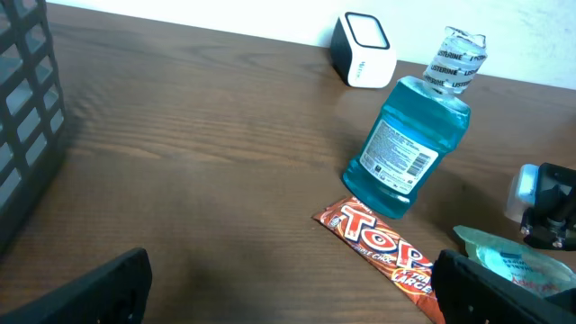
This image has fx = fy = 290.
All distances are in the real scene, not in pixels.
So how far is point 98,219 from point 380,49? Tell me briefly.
Estimated: 44.9 centimetres.
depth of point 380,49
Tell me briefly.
About 47.5 centimetres.
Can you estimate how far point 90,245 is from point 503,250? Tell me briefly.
Looks like 36.0 centimetres.
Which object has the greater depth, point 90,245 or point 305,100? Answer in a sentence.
It would be point 305,100.
